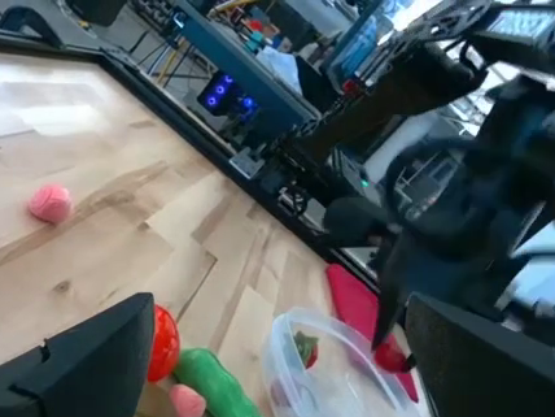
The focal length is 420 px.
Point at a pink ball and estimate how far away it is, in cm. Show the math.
Pixel: (49, 205)
Opposite edges: (29, 203), (70, 203)
Apparent size = 70 - 29 = 41 px
True size: about 3.4 cm
Distance from the camera = focal length * true size / apparent size = 420 * 3.4 / 41 = 34.8 cm
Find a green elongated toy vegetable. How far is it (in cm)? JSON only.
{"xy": [202, 374], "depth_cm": 32.4}
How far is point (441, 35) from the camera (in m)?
0.39
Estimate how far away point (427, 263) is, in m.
0.26
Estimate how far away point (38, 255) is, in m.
0.34
